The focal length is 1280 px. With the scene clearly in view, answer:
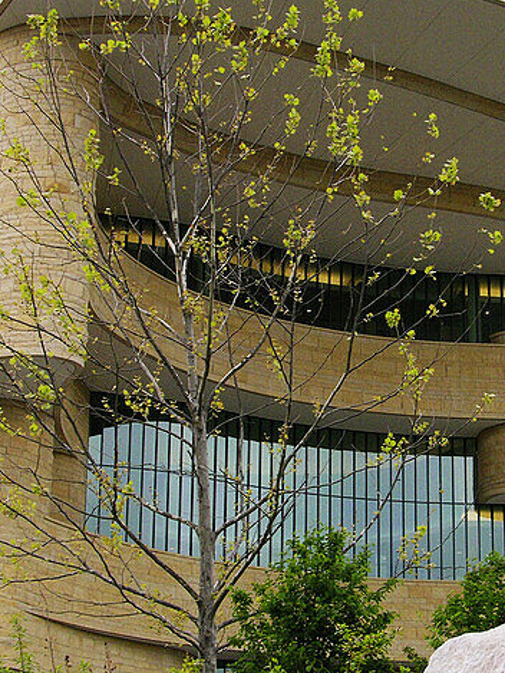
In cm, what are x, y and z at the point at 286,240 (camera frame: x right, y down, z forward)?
(33, -91, 1222)

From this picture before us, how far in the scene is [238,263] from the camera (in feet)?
42.3

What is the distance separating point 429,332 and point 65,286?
14376 millimetres

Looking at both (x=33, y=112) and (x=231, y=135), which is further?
(x=33, y=112)

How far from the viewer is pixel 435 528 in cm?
3439

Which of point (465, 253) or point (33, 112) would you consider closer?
point (33, 112)

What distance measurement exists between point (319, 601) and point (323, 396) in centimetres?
690

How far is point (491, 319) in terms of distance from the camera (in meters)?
35.1

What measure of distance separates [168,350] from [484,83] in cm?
881

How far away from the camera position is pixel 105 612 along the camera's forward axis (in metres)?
26.5

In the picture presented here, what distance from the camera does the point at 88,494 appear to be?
2993 cm

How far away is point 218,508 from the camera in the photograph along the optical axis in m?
29.7

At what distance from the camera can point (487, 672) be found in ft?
28.0

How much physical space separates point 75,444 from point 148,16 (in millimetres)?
15588

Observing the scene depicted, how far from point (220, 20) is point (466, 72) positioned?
14.6 meters

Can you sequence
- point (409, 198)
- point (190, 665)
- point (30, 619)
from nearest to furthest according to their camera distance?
point (190, 665), point (30, 619), point (409, 198)

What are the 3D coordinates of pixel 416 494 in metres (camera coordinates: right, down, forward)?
(4.49, 4.32, 34.55)

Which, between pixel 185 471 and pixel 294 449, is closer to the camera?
pixel 294 449

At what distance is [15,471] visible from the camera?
25324 millimetres

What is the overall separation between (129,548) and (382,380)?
28.7ft

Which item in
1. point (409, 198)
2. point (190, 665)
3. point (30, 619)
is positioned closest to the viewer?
point (190, 665)

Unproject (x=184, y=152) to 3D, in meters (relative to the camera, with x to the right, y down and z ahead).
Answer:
(-1.24, -3.39, 23.92)

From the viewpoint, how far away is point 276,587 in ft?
85.9
